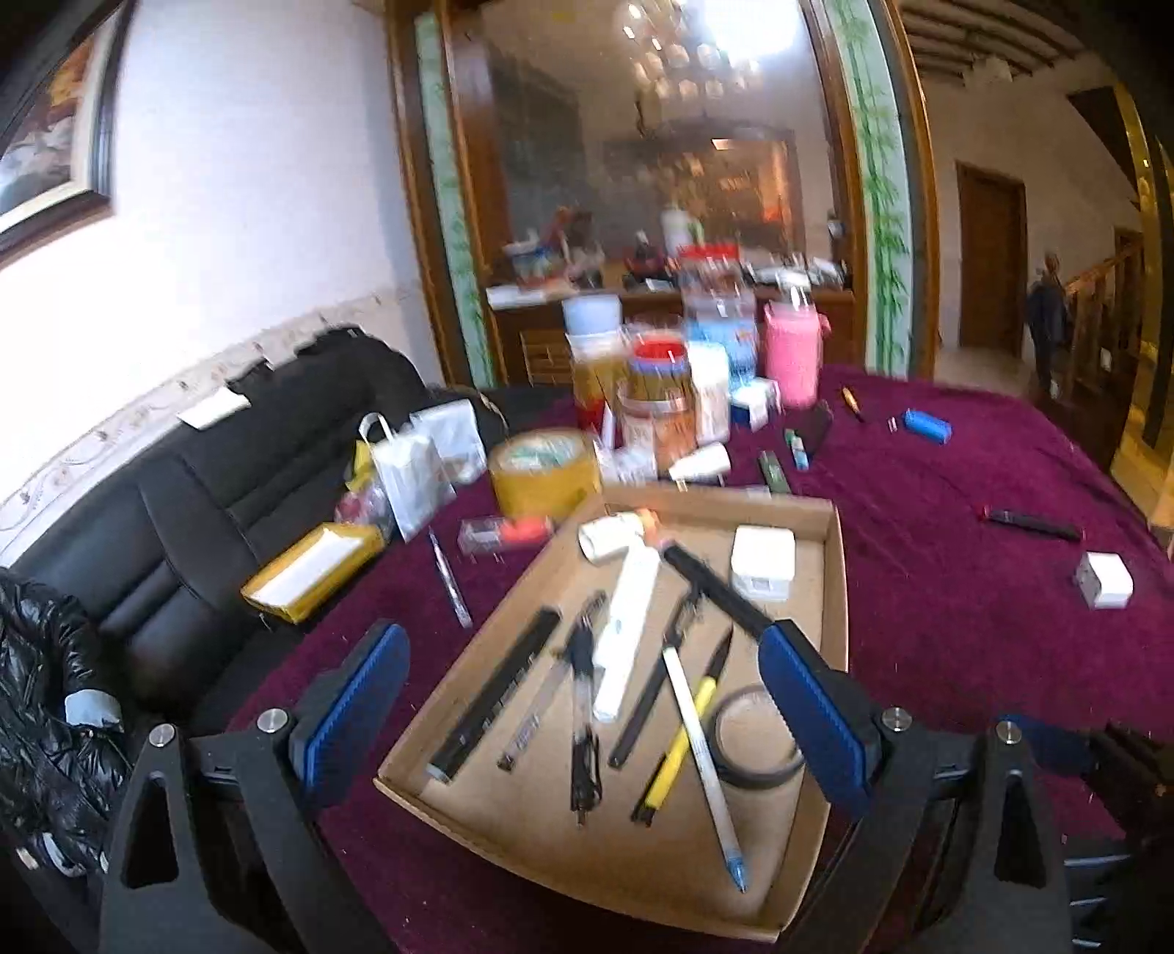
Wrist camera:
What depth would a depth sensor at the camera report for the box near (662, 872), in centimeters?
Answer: That's 15.5 centimetres.
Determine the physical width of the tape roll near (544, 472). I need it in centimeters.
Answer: It's about 10.2 centimetres across.
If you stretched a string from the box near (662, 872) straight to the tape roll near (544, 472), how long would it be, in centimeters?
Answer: 33.7 centimetres
